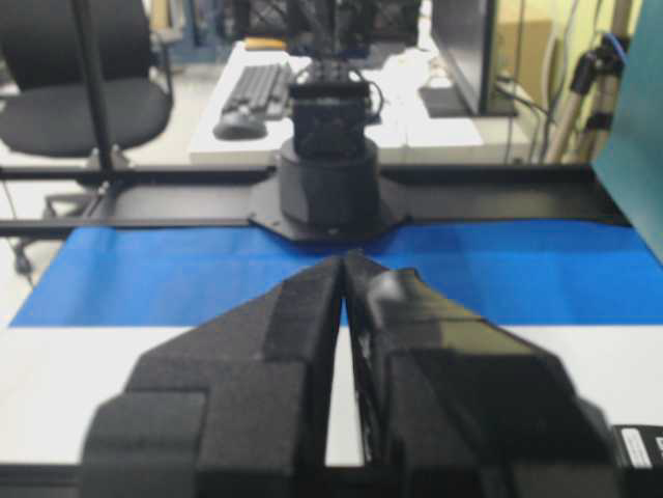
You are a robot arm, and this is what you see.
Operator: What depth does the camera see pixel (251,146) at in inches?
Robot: approx. 46.3 inches
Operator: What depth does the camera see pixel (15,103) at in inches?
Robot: approx. 73.6 inches
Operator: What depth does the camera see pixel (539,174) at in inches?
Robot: approx. 35.4 inches
